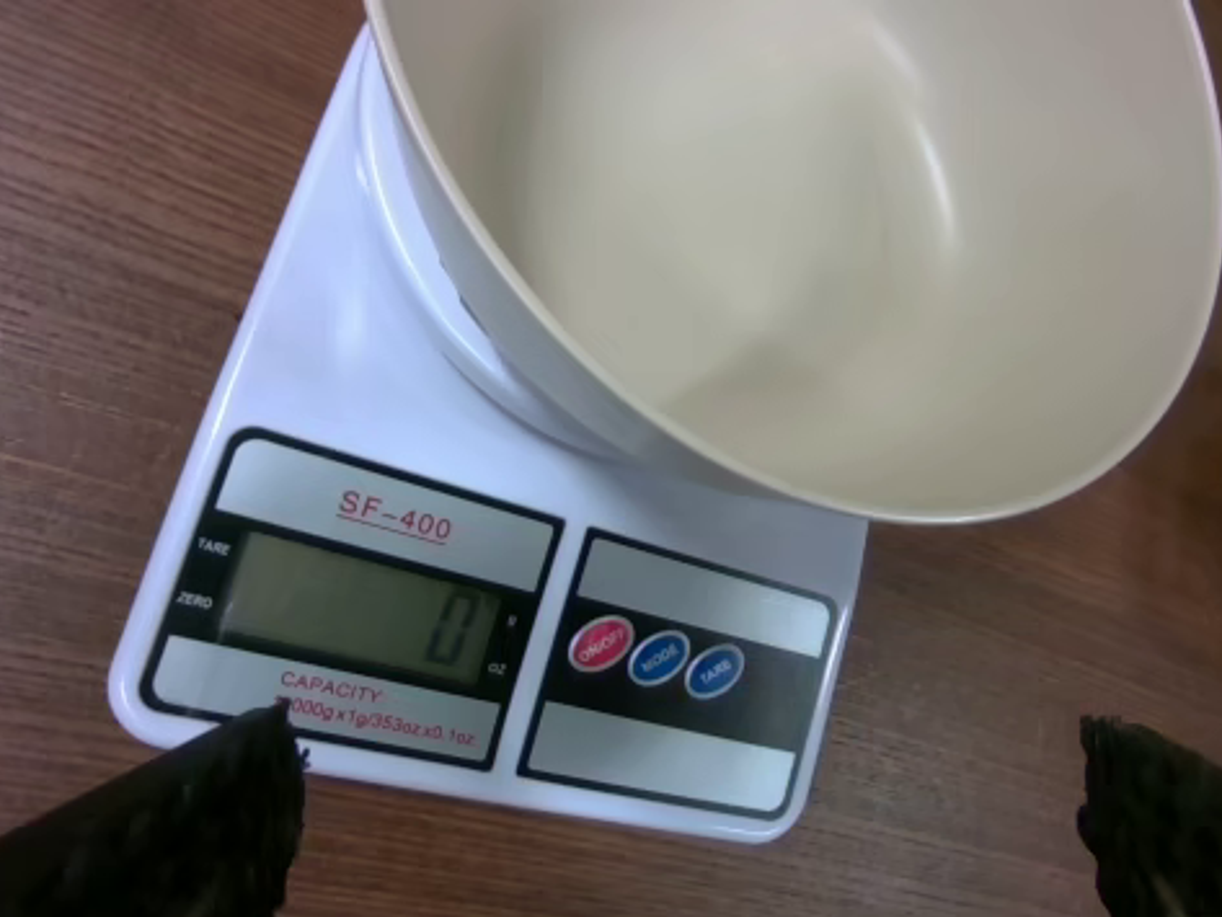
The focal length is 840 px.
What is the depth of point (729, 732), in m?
0.198
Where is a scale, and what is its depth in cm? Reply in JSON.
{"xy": [538, 621], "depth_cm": 18.2}
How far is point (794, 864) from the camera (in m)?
0.221
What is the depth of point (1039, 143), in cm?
19.5
